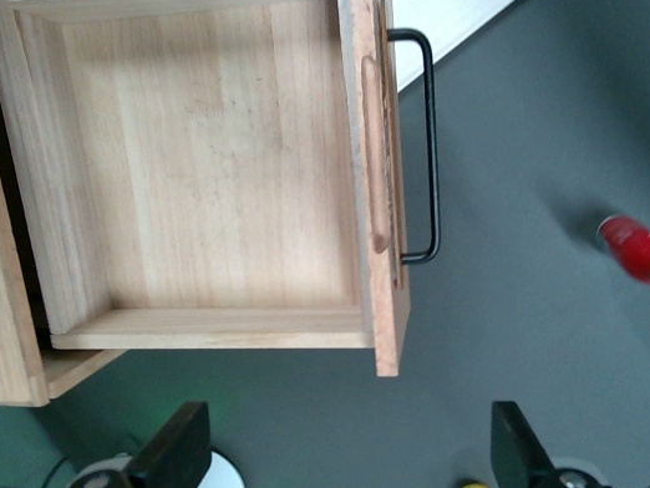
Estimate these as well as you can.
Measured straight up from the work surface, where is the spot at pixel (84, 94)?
The spot at pixel (84, 94) is 0.210 m above the work surface.
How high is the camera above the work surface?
The camera is 0.615 m above the work surface.
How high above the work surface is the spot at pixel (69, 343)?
Relative to the work surface, the height of the spot at pixel (69, 343) is 0.280 m.
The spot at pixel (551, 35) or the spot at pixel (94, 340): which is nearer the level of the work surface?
The one that's lower is the spot at pixel (551, 35).
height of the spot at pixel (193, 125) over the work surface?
Relative to the work surface, the height of the spot at pixel (193, 125) is 0.207 m.
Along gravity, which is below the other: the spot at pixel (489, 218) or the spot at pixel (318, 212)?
The one that's lower is the spot at pixel (489, 218).
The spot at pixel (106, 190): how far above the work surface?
Measured up from the work surface, the spot at pixel (106, 190) is at 0.212 m.
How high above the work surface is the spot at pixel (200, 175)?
Measured up from the work surface, the spot at pixel (200, 175) is at 0.207 m.
